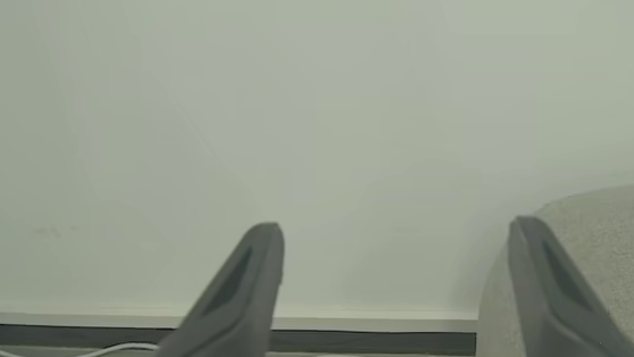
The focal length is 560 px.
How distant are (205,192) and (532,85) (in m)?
0.398

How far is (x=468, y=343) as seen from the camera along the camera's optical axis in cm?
72.3

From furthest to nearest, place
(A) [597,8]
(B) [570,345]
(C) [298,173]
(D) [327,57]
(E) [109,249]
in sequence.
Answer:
(E) [109,249]
(C) [298,173]
(D) [327,57]
(A) [597,8]
(B) [570,345]

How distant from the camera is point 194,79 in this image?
0.614 meters

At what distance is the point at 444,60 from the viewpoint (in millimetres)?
541

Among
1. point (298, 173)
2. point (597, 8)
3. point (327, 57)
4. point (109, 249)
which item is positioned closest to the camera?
point (597, 8)

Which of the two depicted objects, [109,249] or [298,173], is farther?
[109,249]

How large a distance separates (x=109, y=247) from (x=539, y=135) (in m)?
0.567

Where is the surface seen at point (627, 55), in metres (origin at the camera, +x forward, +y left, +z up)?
(0.496, -0.294, 0.118)

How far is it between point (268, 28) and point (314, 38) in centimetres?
4.6

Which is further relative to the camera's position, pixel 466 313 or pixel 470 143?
pixel 466 313

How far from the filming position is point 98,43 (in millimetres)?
617

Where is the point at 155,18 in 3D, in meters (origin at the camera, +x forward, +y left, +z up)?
(0.586, 0.161, 0.161)

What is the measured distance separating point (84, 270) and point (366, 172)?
0.439 m

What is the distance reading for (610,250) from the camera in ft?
1.142

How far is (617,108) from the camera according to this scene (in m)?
0.525

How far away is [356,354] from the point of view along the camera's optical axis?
0.774 metres

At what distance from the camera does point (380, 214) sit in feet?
2.161

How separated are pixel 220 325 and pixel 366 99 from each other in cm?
51.4

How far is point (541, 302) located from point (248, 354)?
46 mm

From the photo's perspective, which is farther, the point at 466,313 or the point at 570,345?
the point at 466,313

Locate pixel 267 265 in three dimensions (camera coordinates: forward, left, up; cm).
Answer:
(9.7, 0.8, -1.5)

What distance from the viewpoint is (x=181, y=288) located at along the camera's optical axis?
2.600 ft
